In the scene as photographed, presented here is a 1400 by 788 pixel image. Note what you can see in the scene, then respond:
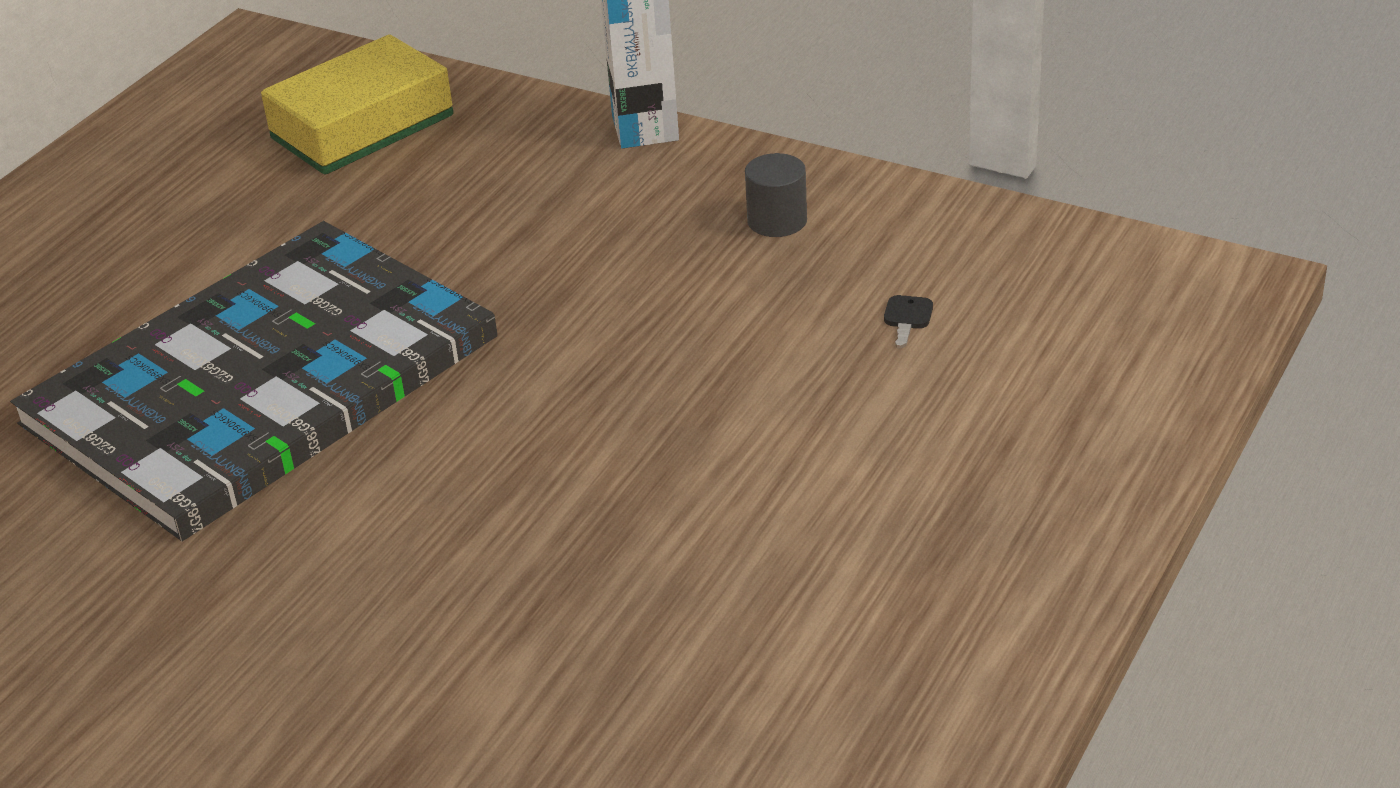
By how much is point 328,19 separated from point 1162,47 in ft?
4.16

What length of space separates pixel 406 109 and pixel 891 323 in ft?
1.32

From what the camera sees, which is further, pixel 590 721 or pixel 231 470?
pixel 231 470

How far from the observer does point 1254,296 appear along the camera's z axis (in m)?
1.29

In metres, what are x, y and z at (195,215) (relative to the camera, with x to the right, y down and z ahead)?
(-0.338, -0.120, 1.430)

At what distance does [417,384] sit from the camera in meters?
1.27

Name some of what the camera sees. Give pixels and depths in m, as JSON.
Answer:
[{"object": "cylinder", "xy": [776, 194], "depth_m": 1.349}, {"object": "book", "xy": [252, 376], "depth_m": 1.258}]

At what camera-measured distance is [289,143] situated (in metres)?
1.48

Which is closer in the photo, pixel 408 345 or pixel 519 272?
pixel 408 345

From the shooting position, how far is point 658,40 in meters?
1.42

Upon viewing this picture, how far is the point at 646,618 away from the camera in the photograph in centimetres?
110.6

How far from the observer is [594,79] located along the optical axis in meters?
3.11

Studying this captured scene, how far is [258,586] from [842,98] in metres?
2.01

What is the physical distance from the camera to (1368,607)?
218.7cm

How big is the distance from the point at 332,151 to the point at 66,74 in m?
1.93

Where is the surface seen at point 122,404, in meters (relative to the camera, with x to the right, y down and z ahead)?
(-0.337, 0.006, 1.244)

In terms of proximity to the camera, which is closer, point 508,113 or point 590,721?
point 590,721

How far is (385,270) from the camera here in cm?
133.6
